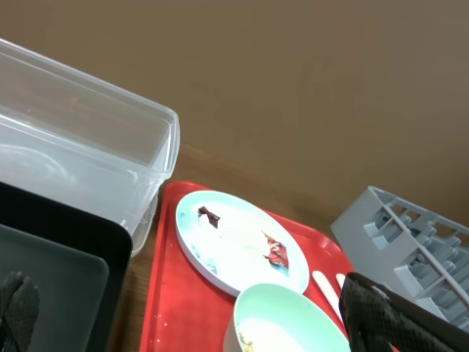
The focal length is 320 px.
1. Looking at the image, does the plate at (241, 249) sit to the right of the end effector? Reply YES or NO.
YES
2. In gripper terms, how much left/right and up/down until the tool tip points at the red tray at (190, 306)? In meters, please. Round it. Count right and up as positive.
(+0.00, -0.17)
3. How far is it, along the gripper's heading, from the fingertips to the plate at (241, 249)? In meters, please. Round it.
0.24
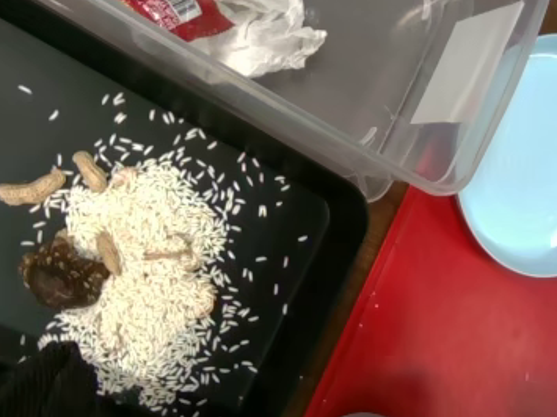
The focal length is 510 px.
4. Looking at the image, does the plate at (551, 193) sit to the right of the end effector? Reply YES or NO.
YES
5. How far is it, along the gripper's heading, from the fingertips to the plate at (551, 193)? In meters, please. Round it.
0.30
